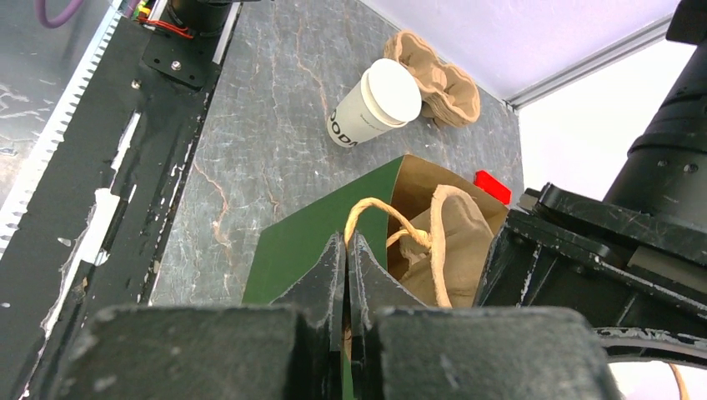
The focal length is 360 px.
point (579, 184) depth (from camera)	78 cm
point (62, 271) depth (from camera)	32 cm
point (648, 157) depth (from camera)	15 cm
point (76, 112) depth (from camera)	36 cm
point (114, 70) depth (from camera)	39 cm
